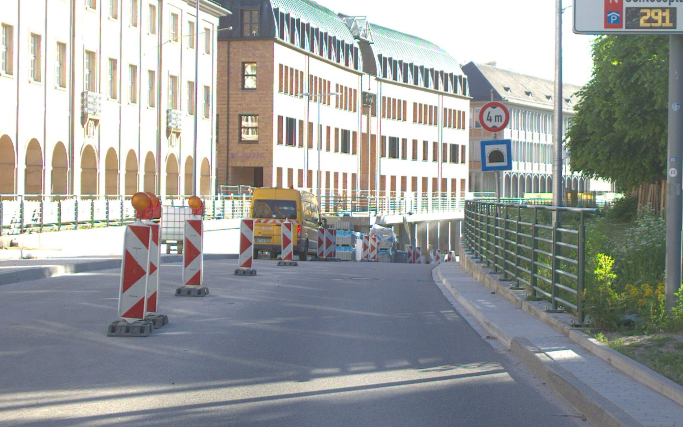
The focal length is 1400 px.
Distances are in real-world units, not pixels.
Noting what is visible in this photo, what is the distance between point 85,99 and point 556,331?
51595 millimetres

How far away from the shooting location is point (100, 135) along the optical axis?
66.3 metres

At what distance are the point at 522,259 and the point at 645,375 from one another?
40.4ft

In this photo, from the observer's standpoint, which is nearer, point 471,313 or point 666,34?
point 666,34

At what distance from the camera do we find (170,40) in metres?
77.8

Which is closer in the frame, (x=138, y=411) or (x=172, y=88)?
(x=138, y=411)

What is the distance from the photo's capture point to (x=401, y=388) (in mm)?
11436

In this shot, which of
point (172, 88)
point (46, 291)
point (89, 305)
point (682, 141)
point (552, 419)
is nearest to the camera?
point (552, 419)

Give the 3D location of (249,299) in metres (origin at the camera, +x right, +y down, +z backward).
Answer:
(-1.37, 1.26, -20.69)

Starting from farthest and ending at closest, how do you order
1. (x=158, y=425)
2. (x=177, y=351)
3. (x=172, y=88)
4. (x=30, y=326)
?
1. (x=172, y=88)
2. (x=30, y=326)
3. (x=177, y=351)
4. (x=158, y=425)

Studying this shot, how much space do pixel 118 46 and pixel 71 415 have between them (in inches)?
2380

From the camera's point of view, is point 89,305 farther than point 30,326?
Yes

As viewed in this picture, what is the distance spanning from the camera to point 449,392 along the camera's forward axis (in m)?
11.4

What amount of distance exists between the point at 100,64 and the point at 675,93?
38.6 m

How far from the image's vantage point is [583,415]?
33.5 feet

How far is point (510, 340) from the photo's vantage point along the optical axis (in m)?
15.2

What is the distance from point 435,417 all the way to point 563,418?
92 centimetres

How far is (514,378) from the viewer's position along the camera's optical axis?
12247mm

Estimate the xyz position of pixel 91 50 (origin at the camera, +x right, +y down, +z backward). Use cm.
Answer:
(-1155, -750, -6474)

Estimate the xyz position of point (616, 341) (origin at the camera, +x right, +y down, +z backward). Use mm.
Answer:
(2647, 1224, -13390)

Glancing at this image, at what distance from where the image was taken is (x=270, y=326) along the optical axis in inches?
649

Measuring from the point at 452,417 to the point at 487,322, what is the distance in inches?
323

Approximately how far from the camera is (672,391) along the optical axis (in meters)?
10.1
